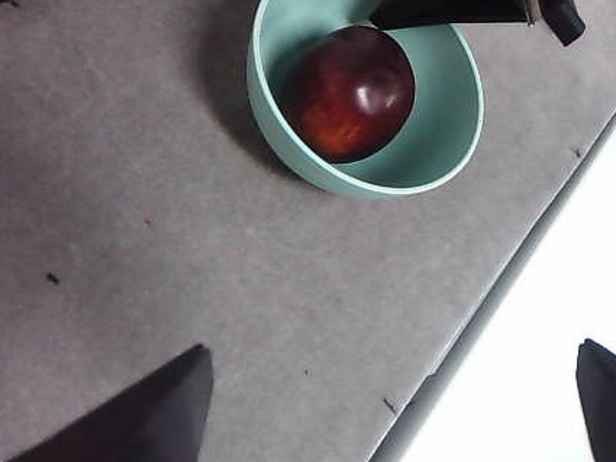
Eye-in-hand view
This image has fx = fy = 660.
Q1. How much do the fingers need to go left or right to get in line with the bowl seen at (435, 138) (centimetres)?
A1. Right: 2 centimetres.

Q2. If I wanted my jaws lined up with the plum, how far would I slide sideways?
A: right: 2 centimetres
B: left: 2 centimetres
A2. B

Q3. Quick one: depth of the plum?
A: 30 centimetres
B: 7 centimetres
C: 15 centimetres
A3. A

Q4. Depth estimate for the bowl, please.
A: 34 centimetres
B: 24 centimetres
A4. A

